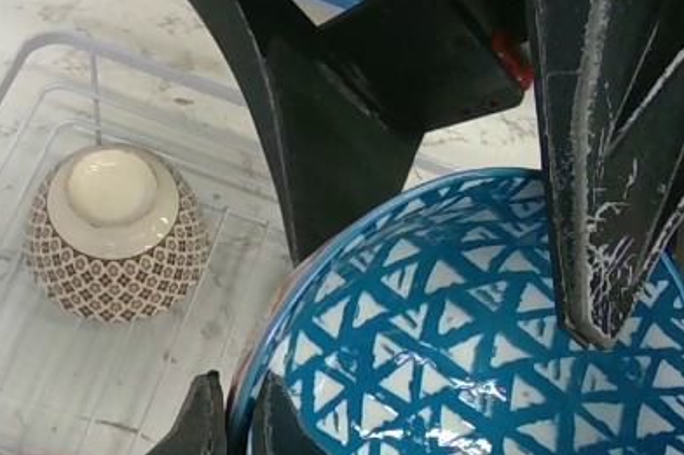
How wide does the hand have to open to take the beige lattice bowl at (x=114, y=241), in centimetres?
approx. 10.4 cm
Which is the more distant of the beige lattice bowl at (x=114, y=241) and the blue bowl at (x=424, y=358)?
the beige lattice bowl
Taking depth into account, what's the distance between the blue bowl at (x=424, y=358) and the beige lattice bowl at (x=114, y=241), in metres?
approx. 0.236 m
